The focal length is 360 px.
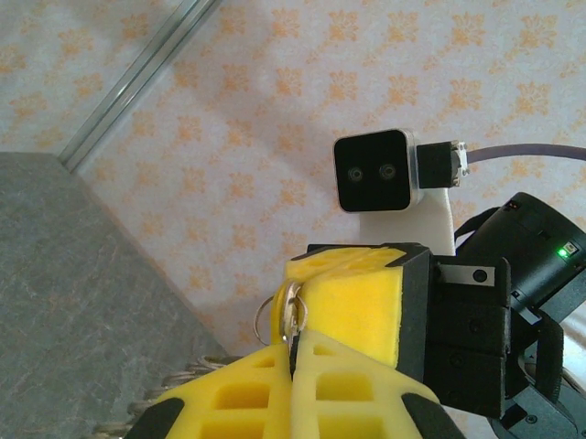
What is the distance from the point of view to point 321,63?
0.593m

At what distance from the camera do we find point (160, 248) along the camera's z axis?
2.317 feet

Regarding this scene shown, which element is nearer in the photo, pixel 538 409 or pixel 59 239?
pixel 538 409

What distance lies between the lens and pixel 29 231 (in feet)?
1.665

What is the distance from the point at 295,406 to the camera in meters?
0.060

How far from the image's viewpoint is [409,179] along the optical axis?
179 mm

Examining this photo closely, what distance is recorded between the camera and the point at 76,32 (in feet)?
1.638

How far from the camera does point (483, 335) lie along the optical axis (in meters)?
0.152

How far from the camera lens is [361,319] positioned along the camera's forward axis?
116 millimetres

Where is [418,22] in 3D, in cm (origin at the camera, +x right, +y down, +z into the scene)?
(20.2, -30.7, 55.3)

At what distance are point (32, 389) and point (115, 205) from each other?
0.403 m

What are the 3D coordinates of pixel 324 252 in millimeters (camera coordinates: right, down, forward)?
(16, 15, 164)

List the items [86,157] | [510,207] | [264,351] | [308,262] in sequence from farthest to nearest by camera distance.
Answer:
[86,157] > [510,207] > [308,262] > [264,351]

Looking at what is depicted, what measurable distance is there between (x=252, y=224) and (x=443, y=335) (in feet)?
1.704

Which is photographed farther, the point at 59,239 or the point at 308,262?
the point at 59,239

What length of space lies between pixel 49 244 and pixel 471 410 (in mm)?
565

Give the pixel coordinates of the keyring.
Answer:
[293,315]

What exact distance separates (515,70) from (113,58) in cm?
63.0
